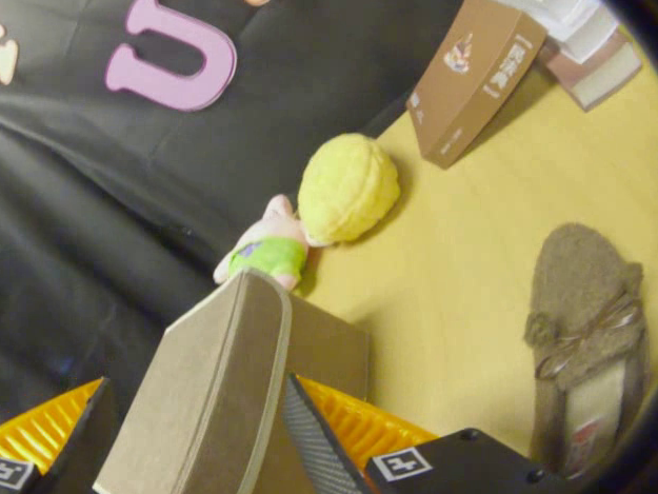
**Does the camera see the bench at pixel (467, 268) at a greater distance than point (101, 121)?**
No

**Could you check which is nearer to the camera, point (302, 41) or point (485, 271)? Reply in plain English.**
That's point (485, 271).

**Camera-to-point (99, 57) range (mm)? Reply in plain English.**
About 549 mm.

